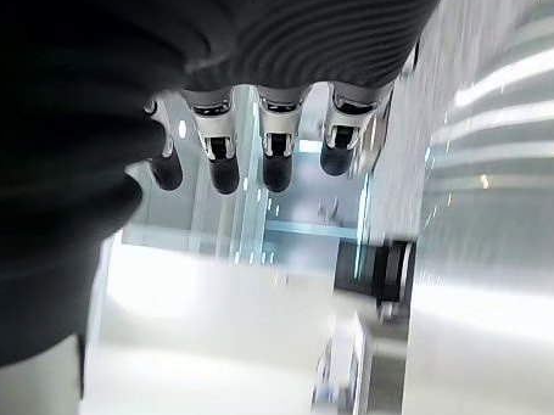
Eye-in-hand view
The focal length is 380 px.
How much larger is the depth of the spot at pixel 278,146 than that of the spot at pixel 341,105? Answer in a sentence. From the camera, the spot at pixel 278,146 is more distant than the spot at pixel 341,105 by 2.9 centimeters.
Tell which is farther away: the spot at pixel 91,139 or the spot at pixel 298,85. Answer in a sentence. In this photo, of the spot at pixel 91,139 and the spot at pixel 298,85, the more distant one is the spot at pixel 298,85.
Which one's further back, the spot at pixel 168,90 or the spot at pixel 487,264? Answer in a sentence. Depth comparison of the spot at pixel 168,90 and the spot at pixel 487,264: the farther is the spot at pixel 487,264.
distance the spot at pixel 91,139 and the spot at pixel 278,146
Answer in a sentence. distance from the spot at pixel 91,139 to the spot at pixel 278,146 is roughly 11.8 centimeters
